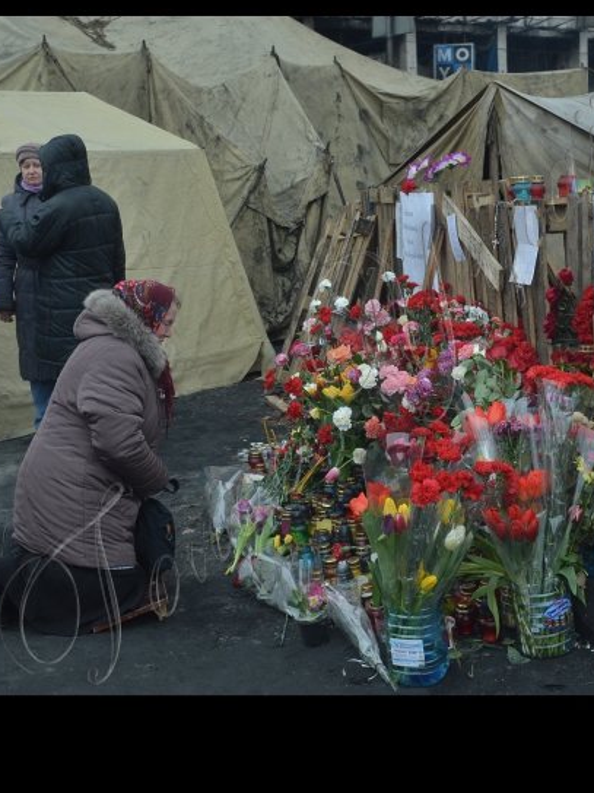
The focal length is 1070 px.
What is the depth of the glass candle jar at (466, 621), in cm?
352.3
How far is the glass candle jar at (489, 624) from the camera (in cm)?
350.2
